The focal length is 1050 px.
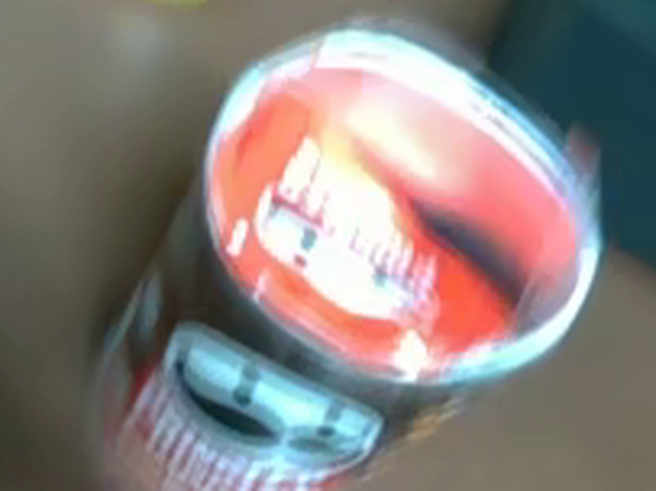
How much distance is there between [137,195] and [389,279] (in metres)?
0.12

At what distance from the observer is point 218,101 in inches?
11.90

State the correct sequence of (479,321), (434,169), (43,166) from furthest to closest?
(43,166)
(434,169)
(479,321)

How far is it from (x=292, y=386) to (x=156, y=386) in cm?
3.6

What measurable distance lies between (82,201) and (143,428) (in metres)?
0.08

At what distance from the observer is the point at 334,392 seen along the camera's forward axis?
17.2 cm

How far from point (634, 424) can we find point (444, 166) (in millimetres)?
144

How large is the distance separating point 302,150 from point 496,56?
0.571 ft

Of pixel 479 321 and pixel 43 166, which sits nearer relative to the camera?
pixel 479 321

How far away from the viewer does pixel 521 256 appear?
0.634ft

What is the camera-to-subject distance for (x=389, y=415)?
0.586 feet

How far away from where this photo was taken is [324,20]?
336mm

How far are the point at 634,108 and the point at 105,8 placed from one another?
15.4cm

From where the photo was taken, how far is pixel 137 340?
0.20 m

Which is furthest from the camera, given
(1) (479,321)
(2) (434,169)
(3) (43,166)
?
(3) (43,166)

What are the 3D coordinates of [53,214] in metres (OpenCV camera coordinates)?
(-0.069, -0.008, 0.263)

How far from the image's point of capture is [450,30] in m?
0.36

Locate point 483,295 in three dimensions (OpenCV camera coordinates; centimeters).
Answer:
(2.7, 0.9, 18.6)

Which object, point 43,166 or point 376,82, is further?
point 43,166

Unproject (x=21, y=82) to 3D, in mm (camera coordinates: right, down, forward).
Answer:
(-82, -44, 278)

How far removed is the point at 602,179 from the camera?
32.0cm

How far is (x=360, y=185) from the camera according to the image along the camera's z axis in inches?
7.65

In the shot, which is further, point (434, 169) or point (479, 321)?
point (434, 169)
